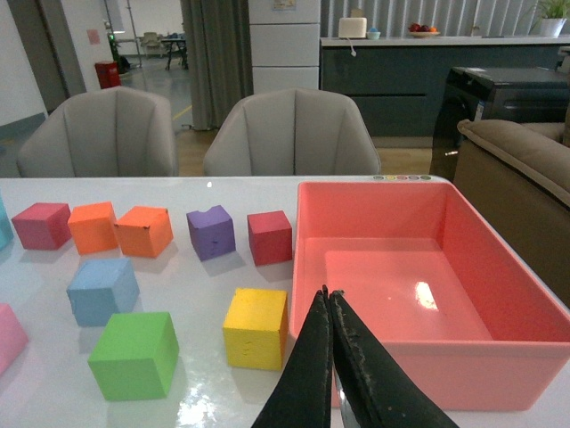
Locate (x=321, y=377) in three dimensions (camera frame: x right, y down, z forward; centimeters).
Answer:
(0.7, 3.0, 6.7)

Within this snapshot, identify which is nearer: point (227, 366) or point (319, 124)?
point (227, 366)

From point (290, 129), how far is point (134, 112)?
468mm

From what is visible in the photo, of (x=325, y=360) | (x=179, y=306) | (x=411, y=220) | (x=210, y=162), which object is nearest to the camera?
(x=325, y=360)

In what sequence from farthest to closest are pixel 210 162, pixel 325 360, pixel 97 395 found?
pixel 210 162
pixel 97 395
pixel 325 360

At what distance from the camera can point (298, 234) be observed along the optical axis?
1.413 ft

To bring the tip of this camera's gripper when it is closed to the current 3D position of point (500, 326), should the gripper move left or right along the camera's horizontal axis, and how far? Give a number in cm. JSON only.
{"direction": "right", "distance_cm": 23.8}

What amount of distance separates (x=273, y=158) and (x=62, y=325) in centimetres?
73.4

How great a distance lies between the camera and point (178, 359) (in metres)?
0.41

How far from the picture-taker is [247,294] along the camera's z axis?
40.3 cm

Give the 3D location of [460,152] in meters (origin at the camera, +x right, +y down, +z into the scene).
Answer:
(0.840, -0.320, 1.701)

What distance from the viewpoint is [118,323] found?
368mm

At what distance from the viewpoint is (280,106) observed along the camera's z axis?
1042 millimetres

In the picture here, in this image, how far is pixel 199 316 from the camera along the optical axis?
0.47 metres

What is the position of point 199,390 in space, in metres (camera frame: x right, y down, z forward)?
(-0.092, 0.182, 0.373)

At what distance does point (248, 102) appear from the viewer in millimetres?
1031

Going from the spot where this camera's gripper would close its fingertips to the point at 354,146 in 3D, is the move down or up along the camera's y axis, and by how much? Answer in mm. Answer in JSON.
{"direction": "up", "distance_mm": 220}

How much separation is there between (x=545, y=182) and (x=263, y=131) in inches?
35.07

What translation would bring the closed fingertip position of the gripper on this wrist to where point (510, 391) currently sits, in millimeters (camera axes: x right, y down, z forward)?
(201, 138, 225)

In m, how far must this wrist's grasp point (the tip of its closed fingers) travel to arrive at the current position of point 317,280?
0.43

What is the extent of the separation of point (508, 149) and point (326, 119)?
0.77m

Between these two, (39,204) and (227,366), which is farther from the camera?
(39,204)

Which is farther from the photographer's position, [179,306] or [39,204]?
[39,204]

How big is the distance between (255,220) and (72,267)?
0.30 m

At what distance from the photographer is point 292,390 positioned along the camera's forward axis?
6.4cm

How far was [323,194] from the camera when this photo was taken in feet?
1.91

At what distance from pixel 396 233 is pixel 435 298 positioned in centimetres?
15.1
